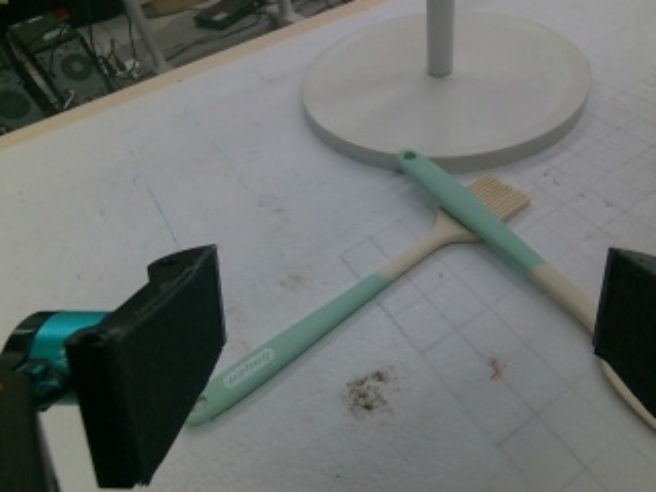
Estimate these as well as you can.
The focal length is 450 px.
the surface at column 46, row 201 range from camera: 0.316 meters
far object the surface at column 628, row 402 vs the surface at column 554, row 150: the surface at column 554, row 150
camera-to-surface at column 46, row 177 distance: 0.336 meters
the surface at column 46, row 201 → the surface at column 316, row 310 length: 0.218 meters
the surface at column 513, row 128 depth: 0.267 meters
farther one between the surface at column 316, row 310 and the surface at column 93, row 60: the surface at column 93, row 60
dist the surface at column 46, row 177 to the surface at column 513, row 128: 0.326 meters
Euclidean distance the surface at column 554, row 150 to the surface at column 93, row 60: 1.509 meters
